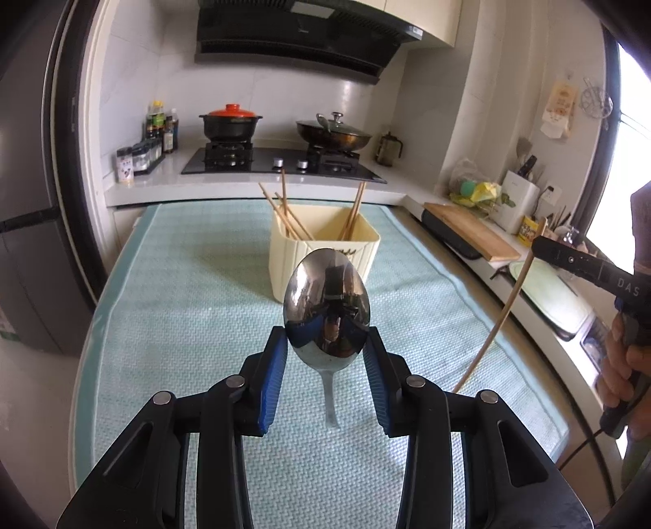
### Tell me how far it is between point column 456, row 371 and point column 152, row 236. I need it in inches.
27.3 in or so.

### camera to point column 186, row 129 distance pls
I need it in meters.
Its depth is about 0.948 m.

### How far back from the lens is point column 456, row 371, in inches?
Its depth is about 14.1 in.

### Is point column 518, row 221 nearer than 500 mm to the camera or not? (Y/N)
N

